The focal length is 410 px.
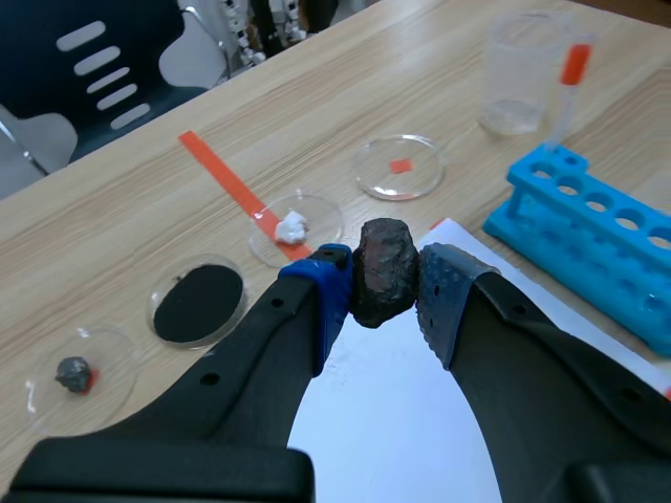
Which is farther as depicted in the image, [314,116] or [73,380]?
[314,116]

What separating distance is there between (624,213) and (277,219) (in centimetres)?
28.6

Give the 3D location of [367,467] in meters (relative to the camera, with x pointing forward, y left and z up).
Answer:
(0.269, -0.018, -0.137)

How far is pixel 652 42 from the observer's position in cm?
49.7

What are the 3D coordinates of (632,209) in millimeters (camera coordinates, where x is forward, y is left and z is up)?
(271, -195, 33)

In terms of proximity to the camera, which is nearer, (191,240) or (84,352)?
(84,352)

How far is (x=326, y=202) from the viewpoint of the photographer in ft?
1.356

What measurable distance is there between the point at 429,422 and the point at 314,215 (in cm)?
21.6

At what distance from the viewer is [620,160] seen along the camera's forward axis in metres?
0.394

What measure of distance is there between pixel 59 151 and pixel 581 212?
1.191 meters

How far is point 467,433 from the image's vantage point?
273 millimetres

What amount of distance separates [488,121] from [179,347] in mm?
376

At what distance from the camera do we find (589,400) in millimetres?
69

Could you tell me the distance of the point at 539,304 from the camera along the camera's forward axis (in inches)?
12.51

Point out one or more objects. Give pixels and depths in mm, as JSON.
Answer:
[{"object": "white paper", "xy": [388, 420], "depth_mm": 285}, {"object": "dark reddish-brown mineral", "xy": [385, 270], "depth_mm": 120}]

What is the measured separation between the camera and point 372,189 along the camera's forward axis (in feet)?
1.353

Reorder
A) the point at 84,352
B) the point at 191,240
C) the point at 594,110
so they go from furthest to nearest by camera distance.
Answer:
1. the point at 594,110
2. the point at 191,240
3. the point at 84,352

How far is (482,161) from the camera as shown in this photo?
41.6 centimetres
